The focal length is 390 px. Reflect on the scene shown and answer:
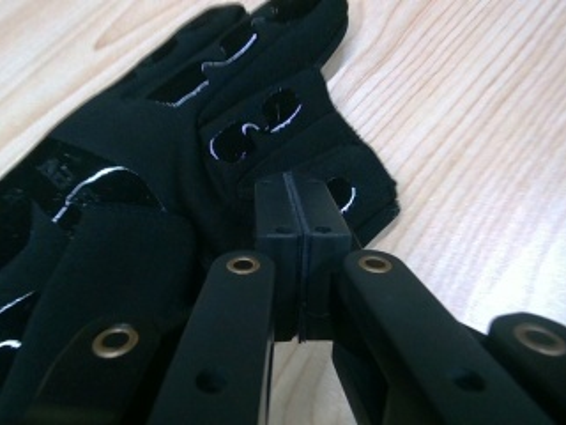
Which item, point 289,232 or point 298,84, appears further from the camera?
point 298,84

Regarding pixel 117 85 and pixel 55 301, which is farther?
pixel 117 85

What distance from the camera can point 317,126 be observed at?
126mm

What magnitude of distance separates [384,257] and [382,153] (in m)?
0.062

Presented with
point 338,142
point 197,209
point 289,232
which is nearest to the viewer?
point 289,232

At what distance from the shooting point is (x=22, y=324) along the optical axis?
9.1 centimetres

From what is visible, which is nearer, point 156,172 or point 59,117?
point 156,172

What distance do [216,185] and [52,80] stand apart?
0.290 feet

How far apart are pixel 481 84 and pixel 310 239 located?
10.4cm

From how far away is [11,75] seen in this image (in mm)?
143

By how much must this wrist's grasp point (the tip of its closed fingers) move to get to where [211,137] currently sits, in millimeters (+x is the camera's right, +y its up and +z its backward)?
(-26, 26, -7)

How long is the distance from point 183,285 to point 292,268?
30 millimetres

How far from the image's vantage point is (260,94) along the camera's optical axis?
0.129 m

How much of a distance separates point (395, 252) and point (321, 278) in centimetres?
4.7

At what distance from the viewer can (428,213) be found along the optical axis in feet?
0.419

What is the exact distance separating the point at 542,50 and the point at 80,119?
168 millimetres

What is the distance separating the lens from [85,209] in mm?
104

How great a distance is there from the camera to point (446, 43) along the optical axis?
14.8cm

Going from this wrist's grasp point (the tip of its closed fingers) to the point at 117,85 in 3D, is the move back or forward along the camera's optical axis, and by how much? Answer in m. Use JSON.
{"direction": "forward", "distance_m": 0.022}

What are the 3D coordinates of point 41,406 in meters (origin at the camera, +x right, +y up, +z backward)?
(-0.030, -0.024, -0.046)

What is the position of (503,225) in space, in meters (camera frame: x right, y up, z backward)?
(0.070, -0.004, -0.127)

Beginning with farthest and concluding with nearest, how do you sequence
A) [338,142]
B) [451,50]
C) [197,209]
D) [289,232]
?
1. [451,50]
2. [338,142]
3. [197,209]
4. [289,232]

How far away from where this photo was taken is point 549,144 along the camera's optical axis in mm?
136

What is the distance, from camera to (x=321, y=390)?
11.1cm

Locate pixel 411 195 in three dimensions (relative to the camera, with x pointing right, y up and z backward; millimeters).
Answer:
(42, 6, -129)

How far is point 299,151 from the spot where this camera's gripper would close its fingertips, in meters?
0.021

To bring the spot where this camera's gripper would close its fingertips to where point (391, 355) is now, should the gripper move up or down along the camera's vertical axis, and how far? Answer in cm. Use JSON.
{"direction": "down", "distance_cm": 1.9}
